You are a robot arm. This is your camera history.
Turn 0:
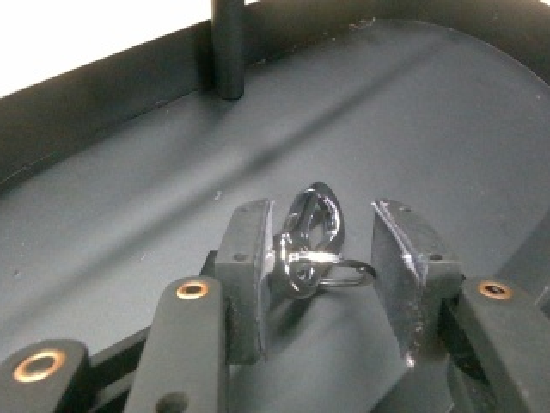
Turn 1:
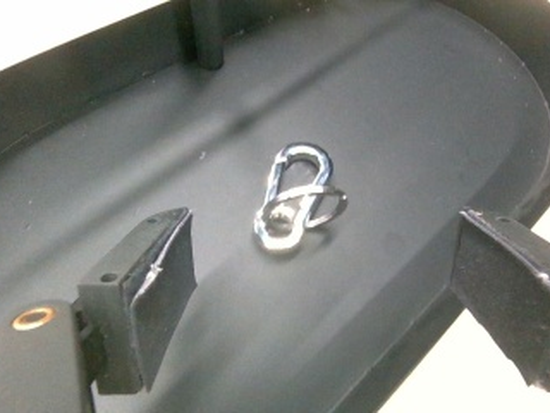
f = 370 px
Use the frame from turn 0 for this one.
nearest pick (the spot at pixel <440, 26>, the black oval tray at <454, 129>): The black oval tray at <454, 129>
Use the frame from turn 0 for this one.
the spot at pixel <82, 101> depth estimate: 134 millimeters
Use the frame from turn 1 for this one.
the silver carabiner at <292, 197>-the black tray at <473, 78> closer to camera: The silver carabiner
